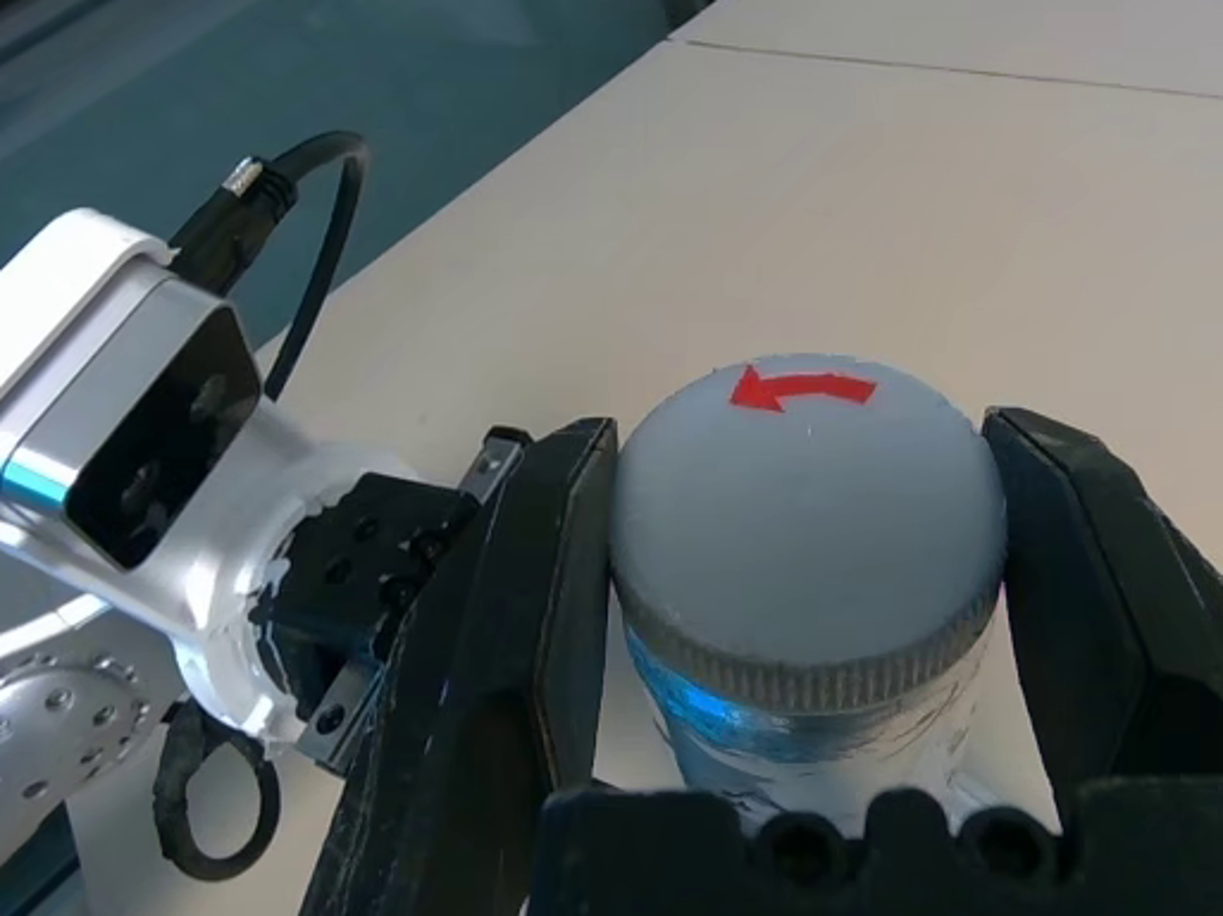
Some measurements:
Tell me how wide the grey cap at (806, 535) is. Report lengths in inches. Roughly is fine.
2 in.
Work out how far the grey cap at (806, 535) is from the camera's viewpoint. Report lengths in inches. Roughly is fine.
4 in.
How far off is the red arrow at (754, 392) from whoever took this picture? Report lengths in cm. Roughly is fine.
13 cm.
